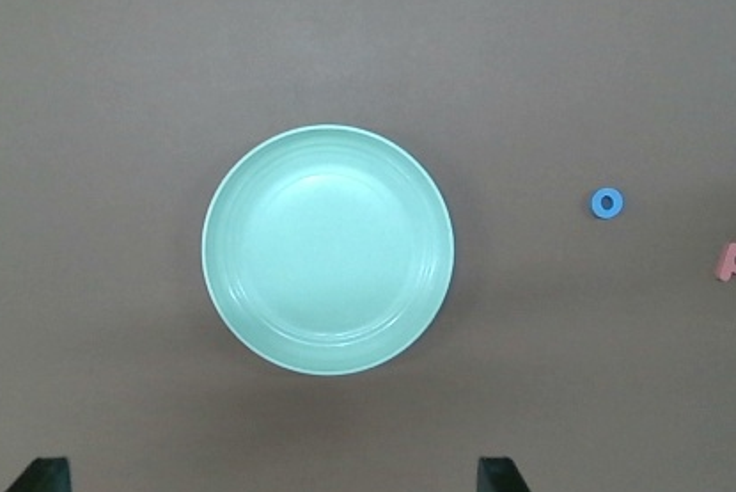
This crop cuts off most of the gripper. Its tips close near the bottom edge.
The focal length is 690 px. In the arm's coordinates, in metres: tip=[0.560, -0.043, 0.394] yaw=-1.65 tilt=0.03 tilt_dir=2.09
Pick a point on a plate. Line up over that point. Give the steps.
Plate: at (327, 226)
Where the gripper would land: (320, 236)
Offset right in the image ≈ 0.005 m
Offset up in the image ≈ 0.007 m
Image right, in the arm's axes = (cos(yaw), sin(yaw)) = (cos(-1.65), sin(-1.65)) = (-0.079, -0.997)
Image up, in the arm's axes = (-sin(yaw), cos(yaw)) = (0.997, -0.079)
Move = offset right * image right + offset up * image up = 0.005 * (-0.079, -0.997) + 0.007 * (0.997, -0.079) = (0.007, -0.006) m
Target = tip + move = (0.560, -0.043) + (0.007, -0.006) = (0.567, -0.049) m
Distance to move = sqrt(0.007^2 + (-0.006)^2) = 0.009 m
Lined up to begin with (within 0.02 m)? 0.009 < 0.02, so yes
